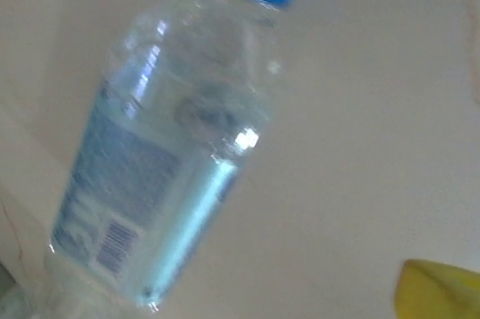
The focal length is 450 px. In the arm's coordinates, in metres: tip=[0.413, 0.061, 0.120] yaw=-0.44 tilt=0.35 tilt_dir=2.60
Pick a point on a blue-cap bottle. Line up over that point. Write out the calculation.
Blue-cap bottle: pixel (169, 179)
Going straight down, the gripper lands at: (243, 163)
Error right in the image ≈ -0.021 m
Error up in the image ≈ -0.005 m
Image right, in the arm's axes = (cos(yaw), sin(yaw)) = (cos(-0.44), sin(-0.44)) = (0.905, -0.426)
Image up, in the arm's axes = (-sin(yaw), cos(yaw)) = (0.426, 0.905)
Move = error right * image right + error up * image up = -0.021 * (0.905, -0.426) + (-0.005) * (0.426, 0.905) = (-0.021, 0.004) m
Target = tip + move = (0.413, 0.061) + (-0.021, 0.004) = (0.392, 0.065) m
Length of the move = sqrt((-0.021)^2 + 0.004^2) = 0.021 m
Lined up to begin with (within 0.02 m)? 0.021 >= 0.02, so no
